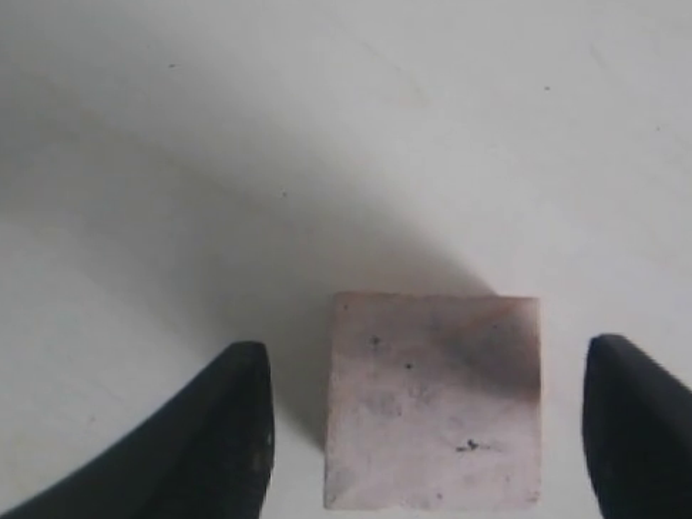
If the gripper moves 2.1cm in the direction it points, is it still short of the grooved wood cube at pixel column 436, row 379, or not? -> no
